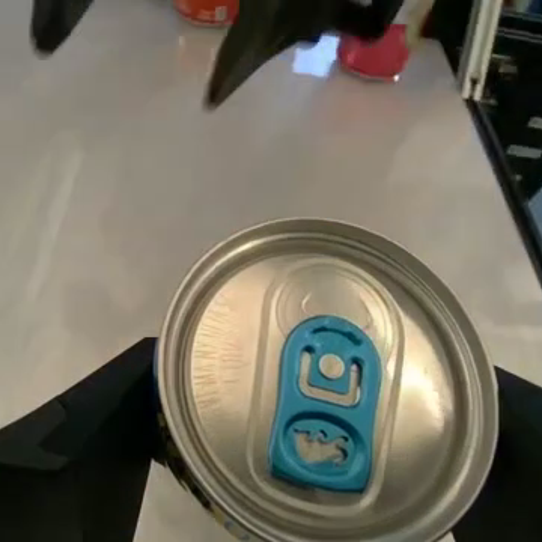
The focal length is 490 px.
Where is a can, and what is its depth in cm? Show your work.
Location: (327, 378)
Opposite edges: (157, 380), (494, 380)
Apparent span = 494 − 157 = 337 px
Actual span ≈ 5.4 cm
Depth = focal length × actual span / apparent span = 490 × 5.4 / 337 = 7.9 cm
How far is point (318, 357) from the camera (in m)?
0.088
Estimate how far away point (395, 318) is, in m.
0.093
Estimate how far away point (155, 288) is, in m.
0.293
